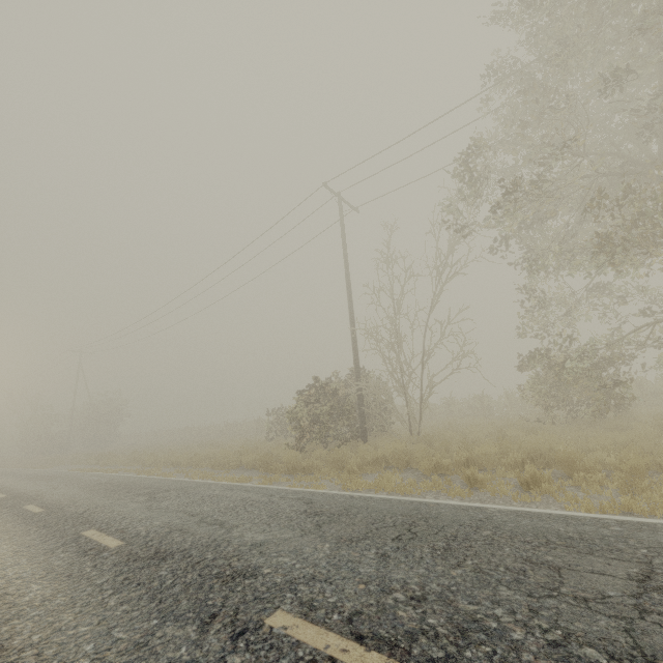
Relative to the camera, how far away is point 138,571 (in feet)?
12.8

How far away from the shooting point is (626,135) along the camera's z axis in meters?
10.1

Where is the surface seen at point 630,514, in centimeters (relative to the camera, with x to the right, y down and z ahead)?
(401, 246, 445)

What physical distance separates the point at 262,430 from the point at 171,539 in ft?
77.2

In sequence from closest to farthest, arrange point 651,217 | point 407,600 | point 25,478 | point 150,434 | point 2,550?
point 407,600 → point 2,550 → point 651,217 → point 25,478 → point 150,434

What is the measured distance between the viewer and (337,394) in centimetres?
1380

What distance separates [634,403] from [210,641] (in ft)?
60.9

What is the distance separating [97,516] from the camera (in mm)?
6746

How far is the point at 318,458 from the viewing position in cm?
1098

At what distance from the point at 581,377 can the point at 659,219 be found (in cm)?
553

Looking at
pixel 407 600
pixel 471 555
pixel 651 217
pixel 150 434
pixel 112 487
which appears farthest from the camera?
pixel 150 434

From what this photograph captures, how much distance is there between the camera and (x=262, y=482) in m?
8.88

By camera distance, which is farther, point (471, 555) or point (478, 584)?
point (471, 555)

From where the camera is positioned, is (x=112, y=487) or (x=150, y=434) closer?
(x=112, y=487)

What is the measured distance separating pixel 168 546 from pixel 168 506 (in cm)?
275

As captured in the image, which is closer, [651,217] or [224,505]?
[224,505]

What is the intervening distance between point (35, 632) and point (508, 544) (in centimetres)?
456

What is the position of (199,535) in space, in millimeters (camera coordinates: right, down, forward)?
(-1955, 3013, 4906)

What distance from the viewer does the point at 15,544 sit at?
18.2 ft

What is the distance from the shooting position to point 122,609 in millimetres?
3105

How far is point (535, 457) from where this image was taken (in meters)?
7.89

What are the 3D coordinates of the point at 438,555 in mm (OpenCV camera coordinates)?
(1112, 2327, 3439)

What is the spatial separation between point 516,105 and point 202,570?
623 inches
